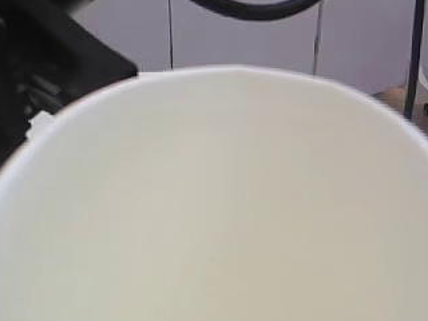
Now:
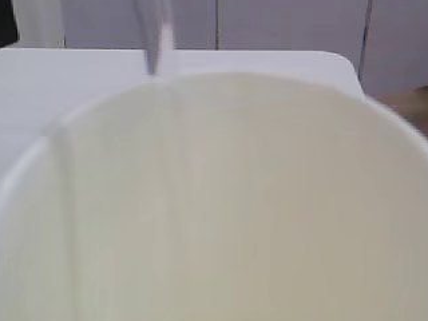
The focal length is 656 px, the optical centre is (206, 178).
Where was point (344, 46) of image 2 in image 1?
[296, 58]
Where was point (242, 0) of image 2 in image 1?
[195, 14]
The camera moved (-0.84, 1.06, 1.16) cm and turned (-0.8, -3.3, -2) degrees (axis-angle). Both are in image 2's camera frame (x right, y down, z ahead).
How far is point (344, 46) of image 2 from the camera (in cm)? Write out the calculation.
Match in image 1: (296, 58)
Lens distortion: small
Without the rotation = (296, 58) rotated by (0.8, 3.3, 2) degrees = (339, 51)
Parallax in x = 339 - 344 = -5 px, too small to triangulate
Estimated depth ≈ 204.9 cm
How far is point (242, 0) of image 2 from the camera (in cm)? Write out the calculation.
Match in image 1: (195, 14)
Lens distortion: small
Without the rotation = (195, 14) rotated by (0.8, 3.3, 2) degrees = (239, 4)
Parallax in y = 4 - 0 = 4 px, too small to triangulate
Estimated depth ≈ 190.1 cm
